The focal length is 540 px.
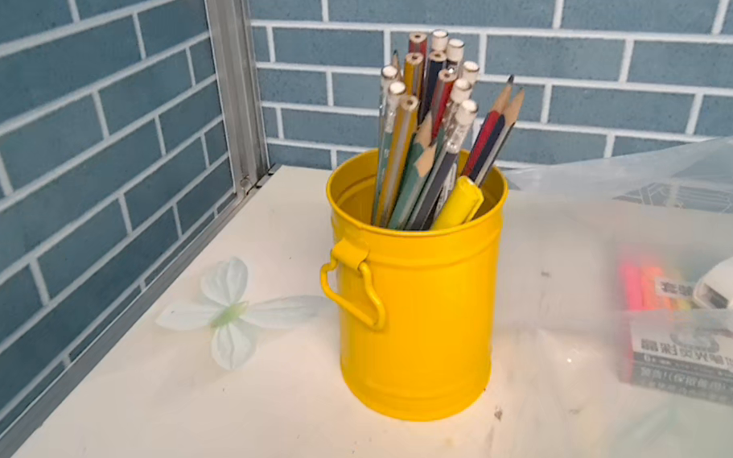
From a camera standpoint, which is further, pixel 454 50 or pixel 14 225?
pixel 14 225

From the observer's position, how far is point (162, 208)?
0.493 m

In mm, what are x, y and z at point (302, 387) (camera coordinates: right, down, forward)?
(-37, 85, 321)

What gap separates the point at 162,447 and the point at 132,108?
26.3 cm

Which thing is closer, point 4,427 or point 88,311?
point 4,427

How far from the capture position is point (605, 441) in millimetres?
282

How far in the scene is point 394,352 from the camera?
0.274 metres

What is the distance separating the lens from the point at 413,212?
0.246 meters

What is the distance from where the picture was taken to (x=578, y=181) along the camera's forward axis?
49.3 cm

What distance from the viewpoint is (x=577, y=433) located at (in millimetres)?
286

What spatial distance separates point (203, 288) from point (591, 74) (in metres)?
0.351

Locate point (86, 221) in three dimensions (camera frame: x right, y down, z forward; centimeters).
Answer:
(-21.1, -0.6, 40.8)

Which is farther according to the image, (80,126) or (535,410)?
(80,126)

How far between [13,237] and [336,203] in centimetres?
23.3

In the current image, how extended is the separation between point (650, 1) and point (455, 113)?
0.952 ft

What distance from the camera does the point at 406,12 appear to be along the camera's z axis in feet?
1.484

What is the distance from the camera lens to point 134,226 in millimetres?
460
